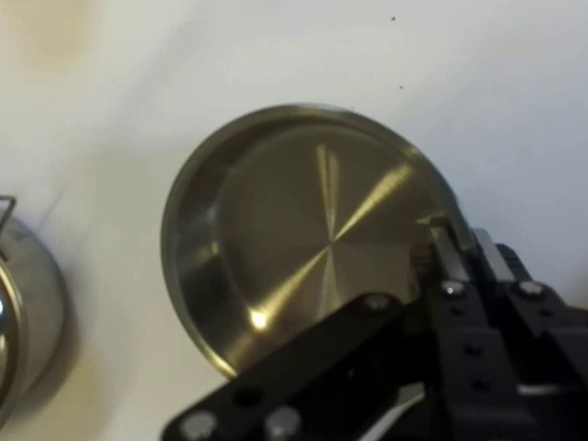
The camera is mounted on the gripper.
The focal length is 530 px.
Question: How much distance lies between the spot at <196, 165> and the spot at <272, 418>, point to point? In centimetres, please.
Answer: 10.6 centimeters

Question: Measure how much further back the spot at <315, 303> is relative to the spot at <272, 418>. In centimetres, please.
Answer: 9.8 centimeters

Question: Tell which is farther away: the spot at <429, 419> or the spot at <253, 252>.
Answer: the spot at <253, 252>

